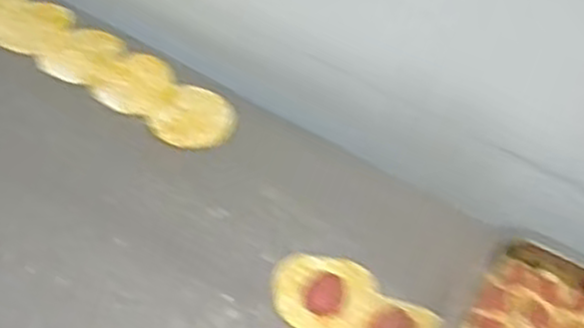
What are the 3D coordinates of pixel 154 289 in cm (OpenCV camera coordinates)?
(-11.5, 10.5, 65.5)

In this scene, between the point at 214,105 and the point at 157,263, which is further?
the point at 214,105

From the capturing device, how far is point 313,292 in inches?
26.34

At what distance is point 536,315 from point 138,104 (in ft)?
1.358

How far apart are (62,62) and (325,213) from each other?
320 mm

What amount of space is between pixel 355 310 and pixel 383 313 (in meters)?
0.023

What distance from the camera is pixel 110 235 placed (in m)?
0.676

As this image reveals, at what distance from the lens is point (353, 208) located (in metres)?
0.742

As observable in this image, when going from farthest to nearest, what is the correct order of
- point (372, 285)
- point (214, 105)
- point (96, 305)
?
point (214, 105)
point (372, 285)
point (96, 305)

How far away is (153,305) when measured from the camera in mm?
645

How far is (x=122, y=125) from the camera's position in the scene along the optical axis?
76.6 centimetres

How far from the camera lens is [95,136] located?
2.424 ft

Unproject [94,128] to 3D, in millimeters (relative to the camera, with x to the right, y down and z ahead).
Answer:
(-188, -34, 747)

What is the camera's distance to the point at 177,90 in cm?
81.1

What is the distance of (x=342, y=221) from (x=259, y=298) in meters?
0.115

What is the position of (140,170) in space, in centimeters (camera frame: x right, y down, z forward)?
(-14.0, 0.6, 72.6)

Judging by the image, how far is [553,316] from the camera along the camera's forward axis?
0.659 m

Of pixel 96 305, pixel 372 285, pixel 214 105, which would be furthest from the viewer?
pixel 214 105

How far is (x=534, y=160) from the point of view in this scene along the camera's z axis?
94.2cm

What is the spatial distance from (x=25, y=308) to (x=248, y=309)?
181 mm

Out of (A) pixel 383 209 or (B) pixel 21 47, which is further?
(B) pixel 21 47

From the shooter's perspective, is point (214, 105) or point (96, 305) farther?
point (214, 105)
